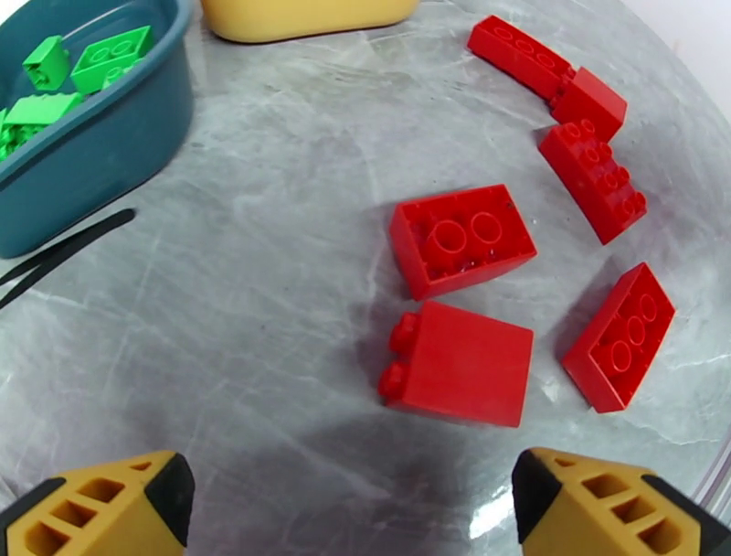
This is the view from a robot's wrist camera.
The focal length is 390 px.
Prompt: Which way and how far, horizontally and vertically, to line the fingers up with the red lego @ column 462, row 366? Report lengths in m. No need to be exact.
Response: Right 0.03 m, up 0.01 m.

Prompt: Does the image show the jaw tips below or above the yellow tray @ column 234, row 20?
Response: Below.

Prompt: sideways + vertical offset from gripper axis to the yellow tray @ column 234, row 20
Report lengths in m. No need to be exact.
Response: Left 0.07 m, up 0.14 m.

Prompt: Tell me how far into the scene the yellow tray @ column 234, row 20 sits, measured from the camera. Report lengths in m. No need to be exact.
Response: 0.16 m.

